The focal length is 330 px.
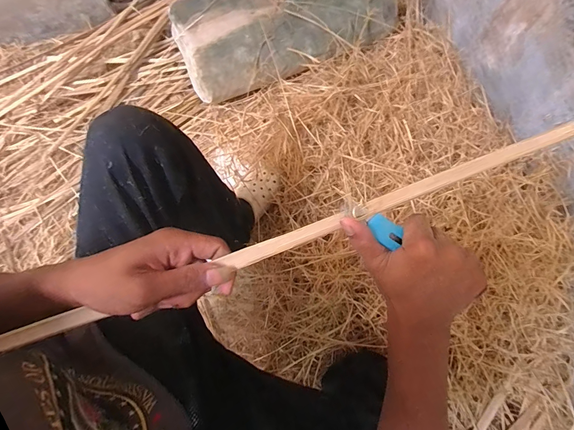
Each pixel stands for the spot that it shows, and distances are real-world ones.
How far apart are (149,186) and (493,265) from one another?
57.8cm

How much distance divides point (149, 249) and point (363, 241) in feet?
0.569

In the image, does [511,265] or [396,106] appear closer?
[511,265]

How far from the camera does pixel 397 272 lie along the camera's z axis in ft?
0.907

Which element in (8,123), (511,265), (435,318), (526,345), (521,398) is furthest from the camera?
(8,123)

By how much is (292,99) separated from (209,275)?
733 mm

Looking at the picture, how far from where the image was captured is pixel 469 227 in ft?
1.978

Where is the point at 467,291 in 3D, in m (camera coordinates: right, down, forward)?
(0.158, 0.067, 0.275)

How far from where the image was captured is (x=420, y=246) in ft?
0.862

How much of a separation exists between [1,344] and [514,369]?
821mm

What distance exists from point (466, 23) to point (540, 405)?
2.960 ft

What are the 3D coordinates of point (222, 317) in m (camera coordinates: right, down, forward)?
(-0.158, 0.258, 0.843)

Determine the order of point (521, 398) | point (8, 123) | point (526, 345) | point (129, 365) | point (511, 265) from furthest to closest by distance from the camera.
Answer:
point (8, 123), point (521, 398), point (526, 345), point (511, 265), point (129, 365)

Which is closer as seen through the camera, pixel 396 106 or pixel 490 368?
pixel 490 368

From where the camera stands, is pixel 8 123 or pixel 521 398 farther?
pixel 8 123

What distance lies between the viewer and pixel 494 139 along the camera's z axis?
0.671 m

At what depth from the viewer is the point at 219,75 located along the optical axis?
881mm

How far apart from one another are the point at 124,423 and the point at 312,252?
1.526 ft

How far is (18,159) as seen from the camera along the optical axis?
0.976 meters

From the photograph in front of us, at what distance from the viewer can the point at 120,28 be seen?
3.375ft

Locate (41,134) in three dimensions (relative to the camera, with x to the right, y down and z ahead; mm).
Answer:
(-680, -225, 977)

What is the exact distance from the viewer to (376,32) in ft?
3.044

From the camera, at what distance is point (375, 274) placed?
289 mm
